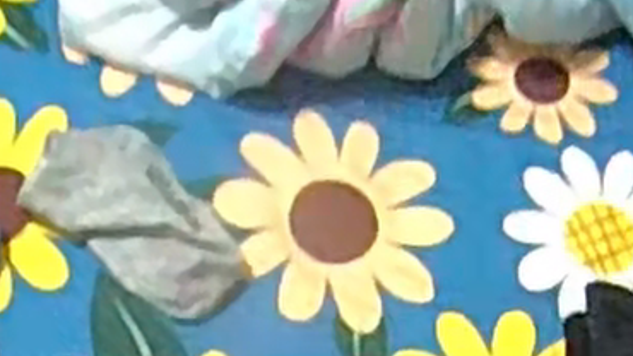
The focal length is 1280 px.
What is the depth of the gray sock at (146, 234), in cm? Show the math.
Endpoints: (47, 141), (238, 292)
Actual span ≈ 16.6 cm
Span in pixels = √((238 - 47)² + (292 - 141)²) = 243 px
Depth = focal length · actual span / span in pixels = 1280 · 16.6 / 243 = 87.4 cm
